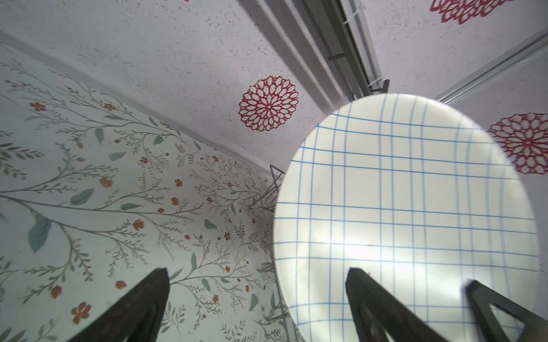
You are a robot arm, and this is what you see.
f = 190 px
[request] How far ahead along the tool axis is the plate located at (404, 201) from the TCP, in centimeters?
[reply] about 8.4 centimeters
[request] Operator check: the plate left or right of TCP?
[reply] right
